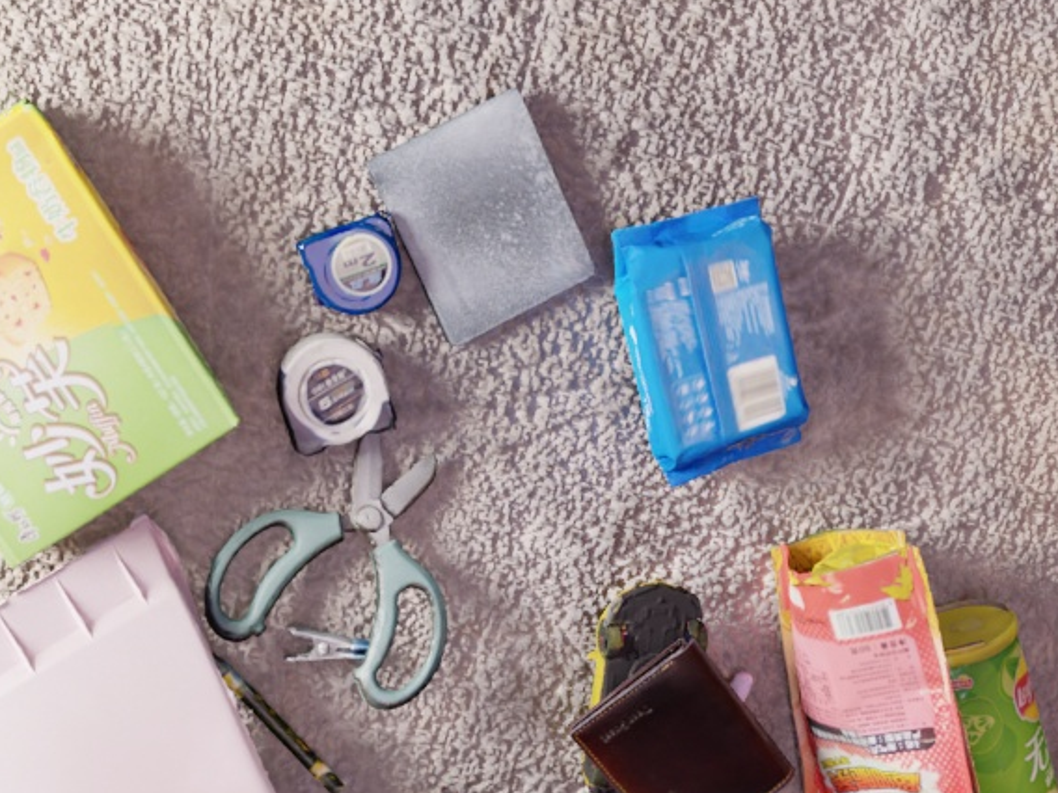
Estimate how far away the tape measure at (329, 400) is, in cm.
100.2
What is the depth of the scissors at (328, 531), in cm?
103.1
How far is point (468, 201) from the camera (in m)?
0.982
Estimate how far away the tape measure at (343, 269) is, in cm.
98.6
